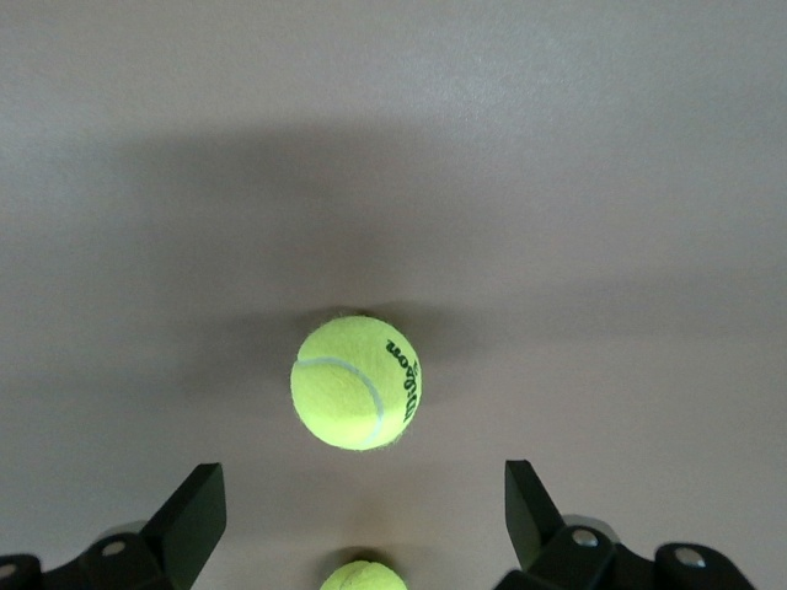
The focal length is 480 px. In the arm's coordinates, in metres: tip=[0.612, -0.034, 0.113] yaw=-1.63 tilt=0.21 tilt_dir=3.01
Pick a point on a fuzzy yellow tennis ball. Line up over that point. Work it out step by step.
Fuzzy yellow tennis ball: at (357, 369)
Spot straight below the gripper: (373, 381)
Gap right in the picture ≈ -0.008 m
Gap up in the picture ≈ 0.006 m
Picture right, in the arm's axes = (cos(yaw), sin(yaw)) = (cos(-1.63), sin(-1.63)) = (-0.059, -0.998)
Picture up, in the arm's axes = (-sin(yaw), cos(yaw)) = (0.998, -0.059)
Move = gap right × picture right + gap up × picture up = -0.008 × (-0.059, -0.998) + 0.006 × (0.998, -0.059) = (0.006, 0.008) m
Goal = tip + move = (0.612, -0.034) + (0.006, 0.008) = (0.618, -0.026) m
Distance to move = √(0.006² + 0.008²) = 0.010 m
Lined up already (within 0.02 m)? 0.010 < 0.02, so yes
